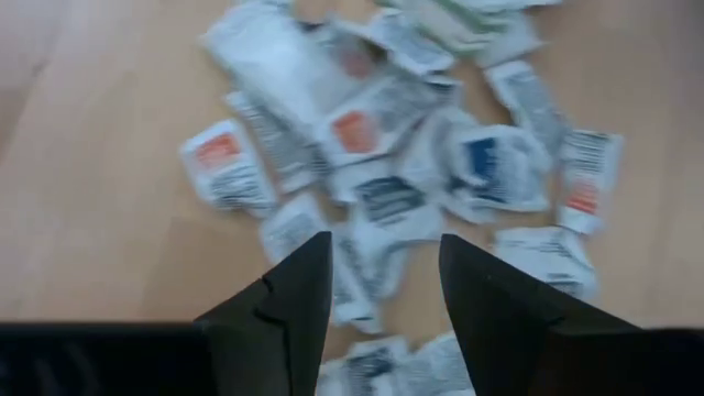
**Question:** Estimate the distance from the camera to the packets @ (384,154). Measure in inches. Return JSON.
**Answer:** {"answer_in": 6.6}

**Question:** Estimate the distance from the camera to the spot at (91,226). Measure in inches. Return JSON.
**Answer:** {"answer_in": 7.1}

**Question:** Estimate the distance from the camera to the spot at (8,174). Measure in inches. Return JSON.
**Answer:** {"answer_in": 7.2}

